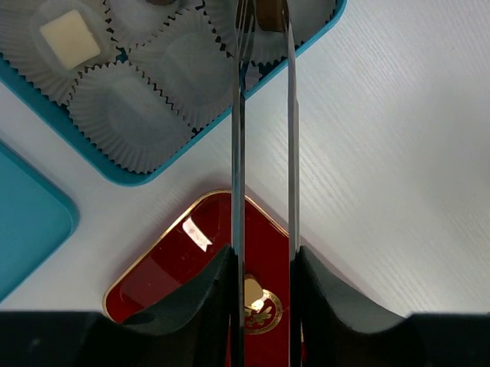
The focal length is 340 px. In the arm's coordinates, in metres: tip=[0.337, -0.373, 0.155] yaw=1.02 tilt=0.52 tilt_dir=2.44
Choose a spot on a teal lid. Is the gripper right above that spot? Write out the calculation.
Teal lid: at (35, 217)
Going straight down, the gripper lands at: (252, 173)
Gap right in the image ~ -0.177 m
Gap up in the image ~ -0.033 m
Image right, in the arm's axes = (cos(yaw), sin(yaw)) = (cos(1.02), sin(1.02)) = (0.523, 0.852)
Image up, in the arm's axes = (-sin(yaw), cos(yaw)) = (-0.852, 0.523)
Move = gap right * image right + gap up * image up = -0.177 * (0.523, 0.852) + (-0.033) * (-0.852, 0.523) = (-0.064, -0.168) m
Goal = tip + move = (0.337, -0.373) + (-0.064, -0.168) = (0.273, -0.541) m
Distance to move = sqrt((-0.064)**2 + (-0.168)**2) = 0.180 m
Lined up (within 0.02 m)? 0.180 >= 0.02, so no
